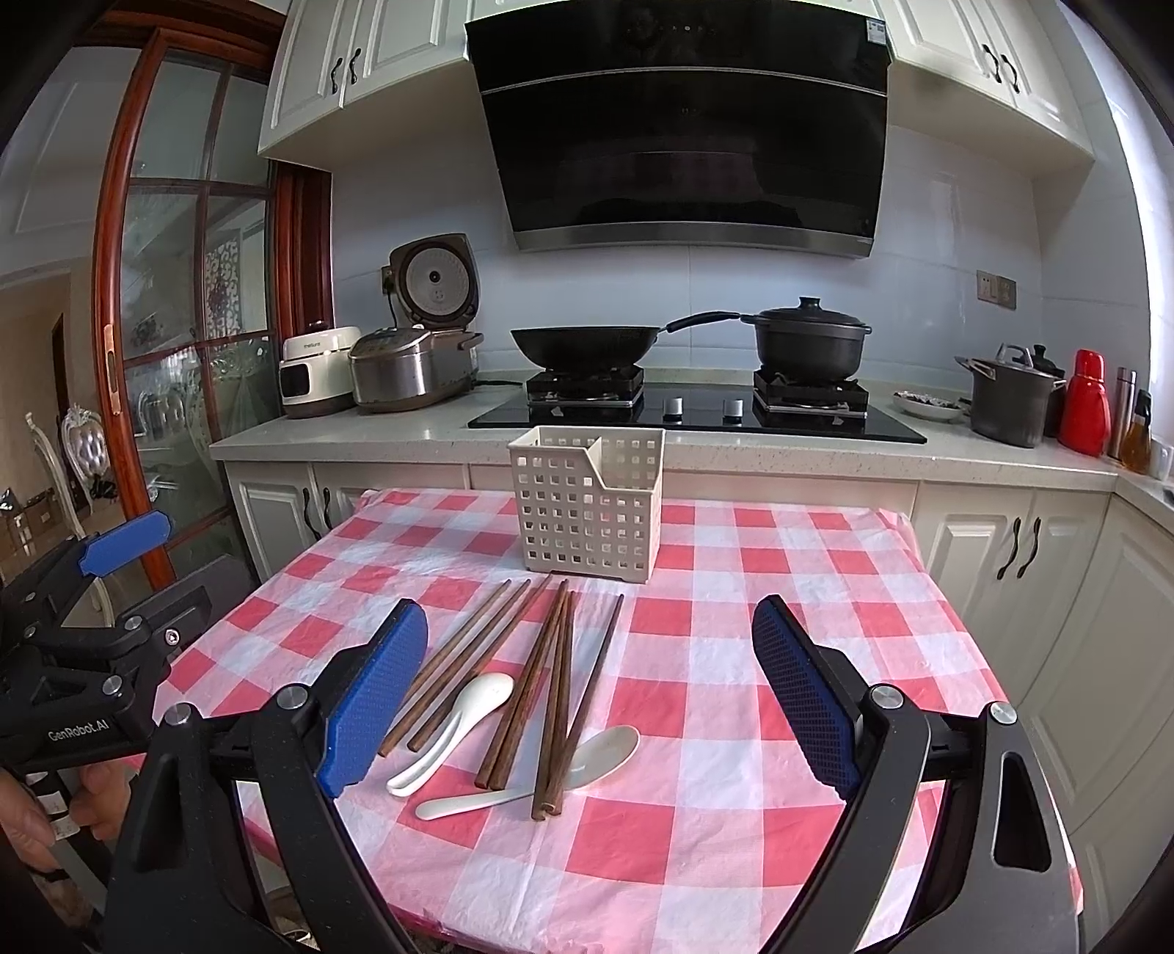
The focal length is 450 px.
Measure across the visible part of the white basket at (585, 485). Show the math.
Real size ≈ 16.2 cm
Edges: (581, 574), (586, 427)
Size in the image = √((586 − 581)² + (574 − 427)²) = 147 px
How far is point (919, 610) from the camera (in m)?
0.369
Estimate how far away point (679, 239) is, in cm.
96.5
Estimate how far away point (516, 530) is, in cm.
60.0
